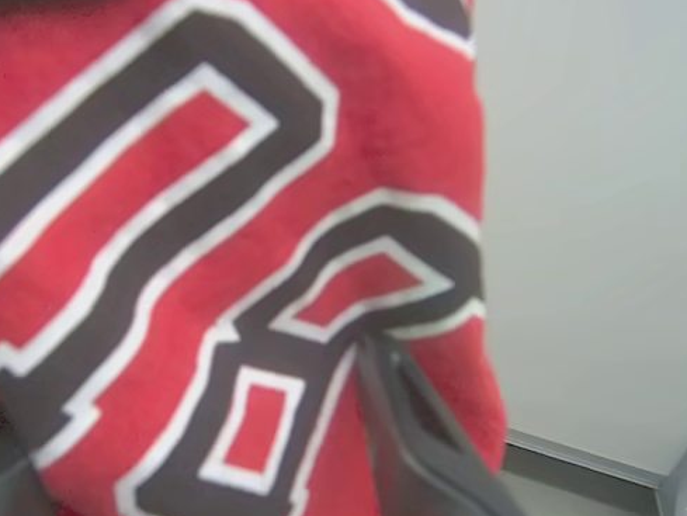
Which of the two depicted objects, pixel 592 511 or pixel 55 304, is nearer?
pixel 55 304

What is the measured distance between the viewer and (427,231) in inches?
3.59

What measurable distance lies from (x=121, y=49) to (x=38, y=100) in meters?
0.010

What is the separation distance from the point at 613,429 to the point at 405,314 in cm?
68.6

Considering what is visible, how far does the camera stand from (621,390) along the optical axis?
688mm

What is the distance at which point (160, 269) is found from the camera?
0.082 metres

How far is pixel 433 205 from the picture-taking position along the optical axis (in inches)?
3.53

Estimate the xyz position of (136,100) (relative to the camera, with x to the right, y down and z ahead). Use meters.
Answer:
(-0.023, -0.018, 0.075)

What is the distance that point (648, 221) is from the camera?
0.600m

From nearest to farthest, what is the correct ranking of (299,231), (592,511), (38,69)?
(38,69), (299,231), (592,511)

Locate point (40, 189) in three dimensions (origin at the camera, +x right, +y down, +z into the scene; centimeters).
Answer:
(-3.3, -0.8, 7.1)

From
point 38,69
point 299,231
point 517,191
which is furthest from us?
point 517,191

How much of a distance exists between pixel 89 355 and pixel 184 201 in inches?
0.84

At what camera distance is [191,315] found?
0.279 feet

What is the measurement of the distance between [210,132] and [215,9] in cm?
1.3

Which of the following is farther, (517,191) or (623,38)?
(517,191)

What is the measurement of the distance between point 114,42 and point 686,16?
0.539 m

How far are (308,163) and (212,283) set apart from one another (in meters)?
0.019

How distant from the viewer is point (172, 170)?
0.261 ft

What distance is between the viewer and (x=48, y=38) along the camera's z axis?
0.068 meters

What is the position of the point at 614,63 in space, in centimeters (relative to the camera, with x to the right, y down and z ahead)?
(19.3, -14.0, 54.8)

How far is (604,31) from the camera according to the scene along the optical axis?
53.9cm

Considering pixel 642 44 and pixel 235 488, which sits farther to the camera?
pixel 642 44
